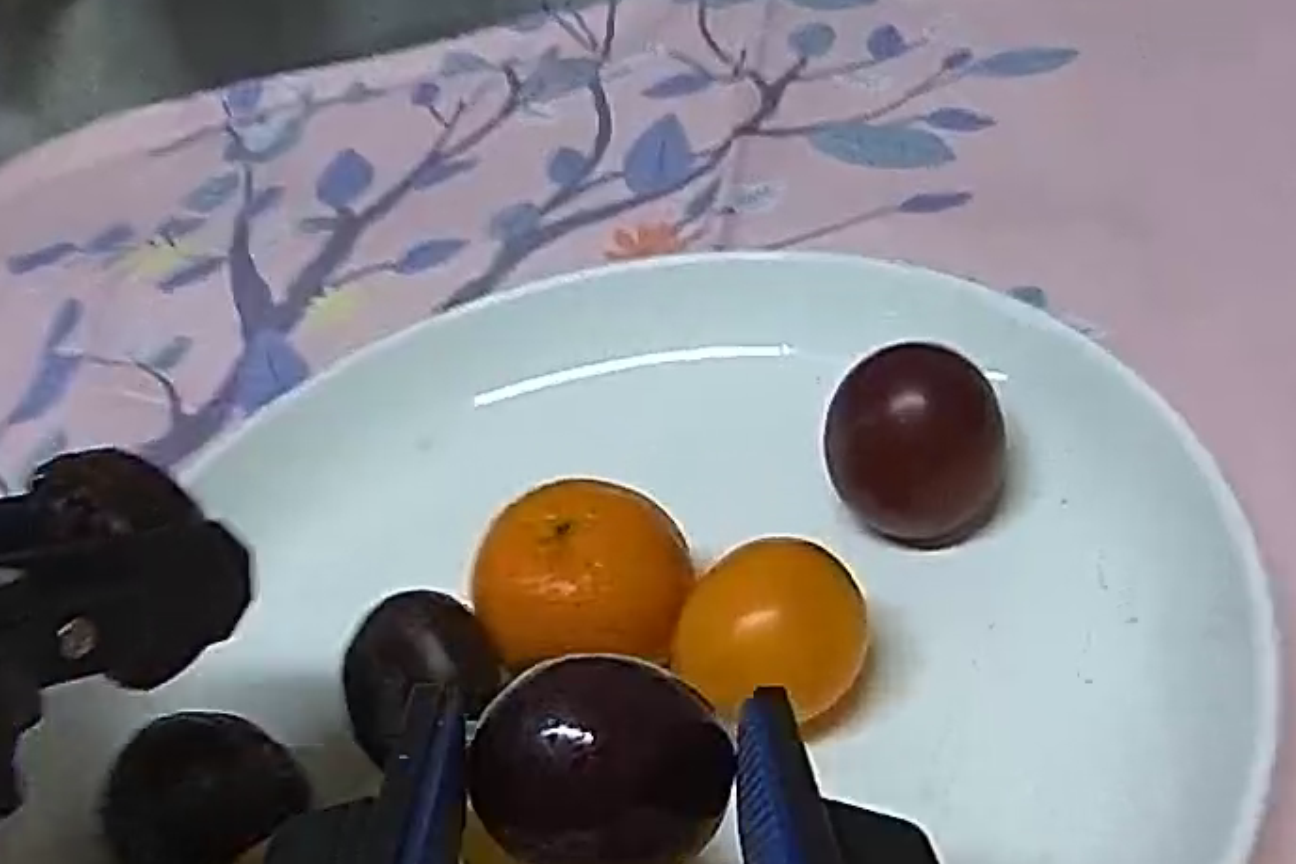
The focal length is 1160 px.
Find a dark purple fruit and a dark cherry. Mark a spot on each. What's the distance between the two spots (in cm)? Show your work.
Dark purple fruit: at (599, 765), depth ≈ 12.0 cm
Dark cherry: at (914, 426), depth ≈ 23.0 cm
Gap across the image ≈ 7.3 cm
Depth gap = 23.0 - 12.0 = 11.0 cm
Straight-line distance = √(gap across the image² + depth gap²) = √(7.3² + 11.0²) = 13.2 cm
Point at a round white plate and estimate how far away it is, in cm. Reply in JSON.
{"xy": [1061, 706], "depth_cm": 20.3}
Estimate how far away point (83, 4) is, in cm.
104.1
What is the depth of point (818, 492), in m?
0.27
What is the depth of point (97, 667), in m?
0.15
